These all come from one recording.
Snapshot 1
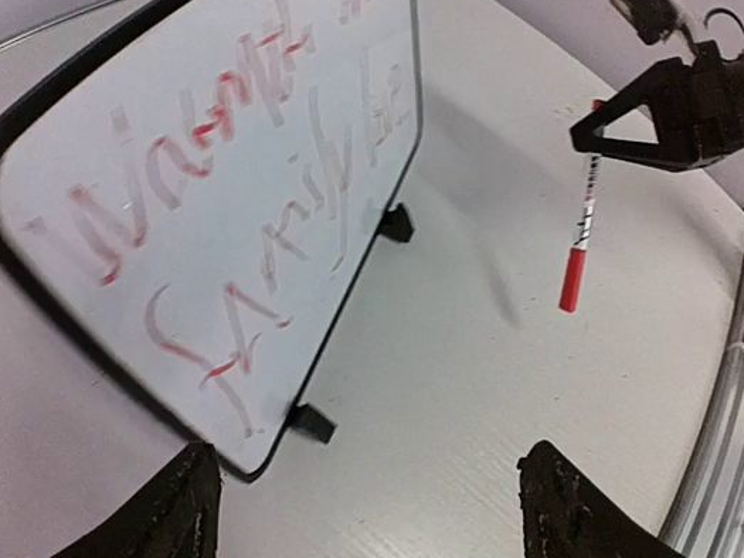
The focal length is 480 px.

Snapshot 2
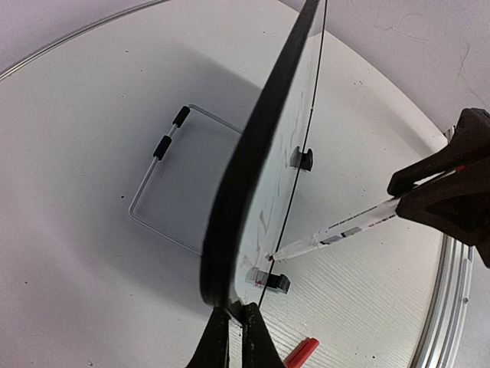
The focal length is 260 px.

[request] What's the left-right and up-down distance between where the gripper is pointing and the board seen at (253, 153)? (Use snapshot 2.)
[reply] 0.003 m to the right, 0.070 m up
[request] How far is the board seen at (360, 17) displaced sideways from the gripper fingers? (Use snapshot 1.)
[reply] 0.008 m to the left
